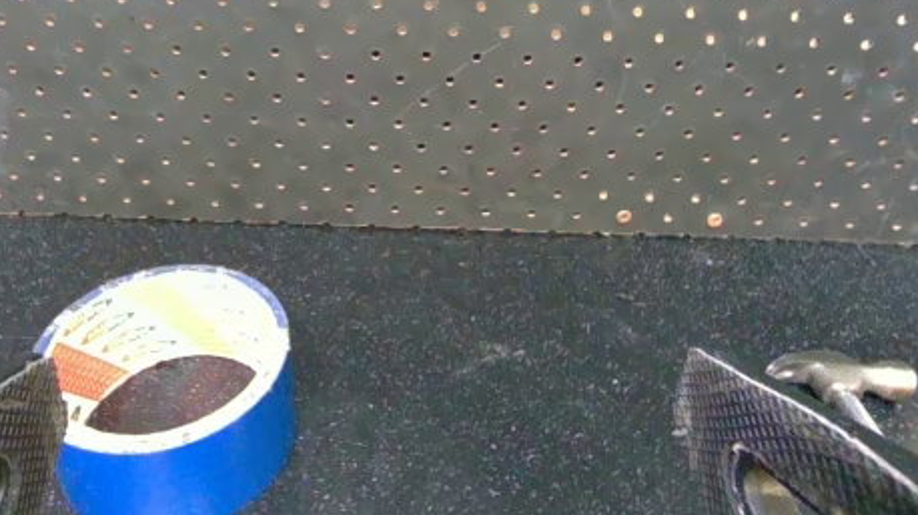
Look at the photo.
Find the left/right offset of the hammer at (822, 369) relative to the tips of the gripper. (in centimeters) 19.3 centimeters right
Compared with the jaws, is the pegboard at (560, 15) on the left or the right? right
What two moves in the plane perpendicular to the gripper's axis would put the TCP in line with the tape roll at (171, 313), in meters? 0.089 meters left, then 0.116 meters down
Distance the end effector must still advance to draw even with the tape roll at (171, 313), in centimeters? 14.2 centimeters
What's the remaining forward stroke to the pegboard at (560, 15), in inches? 9.8 inches
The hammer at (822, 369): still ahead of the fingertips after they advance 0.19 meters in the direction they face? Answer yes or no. no
